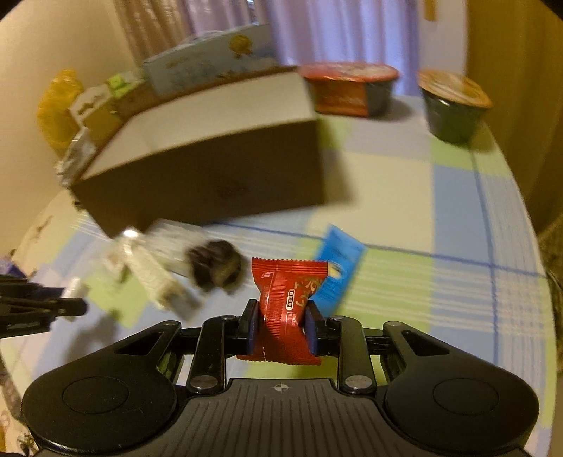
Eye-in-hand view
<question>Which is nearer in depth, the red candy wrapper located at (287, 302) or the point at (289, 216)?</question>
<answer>the red candy wrapper located at (287, 302)</answer>
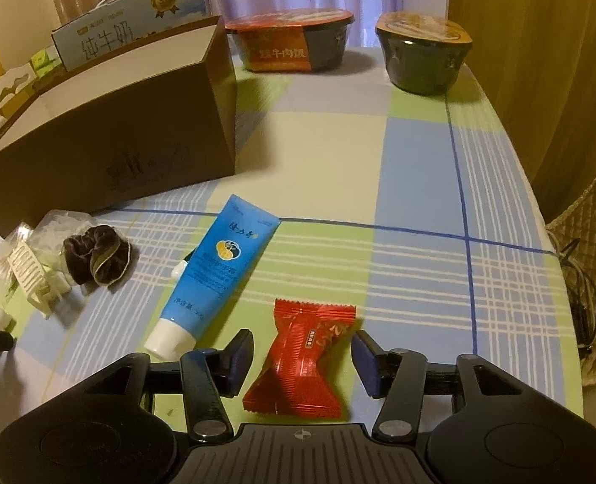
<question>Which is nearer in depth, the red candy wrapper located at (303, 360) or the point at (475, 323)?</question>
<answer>the red candy wrapper located at (303, 360)</answer>
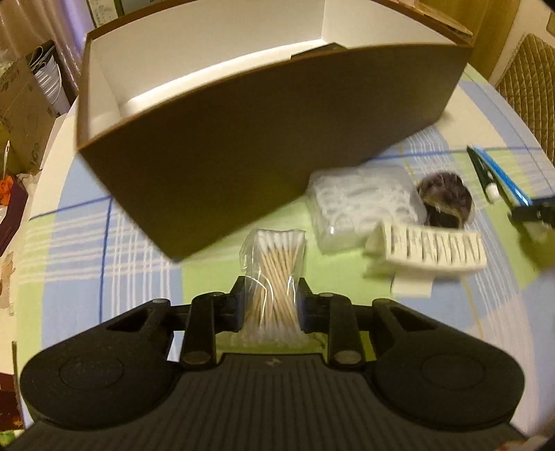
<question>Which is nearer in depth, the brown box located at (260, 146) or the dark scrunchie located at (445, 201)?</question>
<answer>the brown box</answer>
